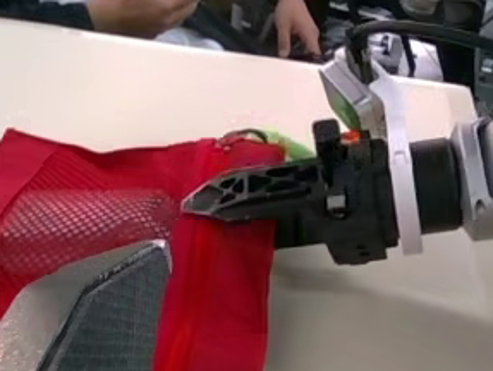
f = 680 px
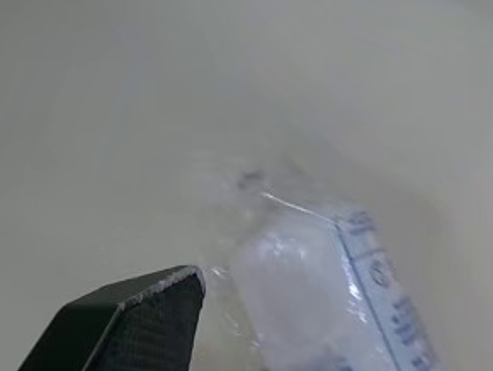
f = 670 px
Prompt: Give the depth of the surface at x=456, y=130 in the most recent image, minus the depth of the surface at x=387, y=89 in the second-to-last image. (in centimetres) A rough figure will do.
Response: -19

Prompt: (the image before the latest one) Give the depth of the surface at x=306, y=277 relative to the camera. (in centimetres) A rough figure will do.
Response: 36

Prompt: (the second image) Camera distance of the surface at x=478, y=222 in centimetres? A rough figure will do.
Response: 13

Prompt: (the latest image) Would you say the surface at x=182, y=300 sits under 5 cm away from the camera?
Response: No

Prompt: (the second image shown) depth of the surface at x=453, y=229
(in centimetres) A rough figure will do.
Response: 13

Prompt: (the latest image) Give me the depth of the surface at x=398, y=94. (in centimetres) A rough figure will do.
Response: 14

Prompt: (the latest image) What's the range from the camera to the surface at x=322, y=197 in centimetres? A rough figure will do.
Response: 13

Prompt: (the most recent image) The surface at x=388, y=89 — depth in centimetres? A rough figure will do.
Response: 14

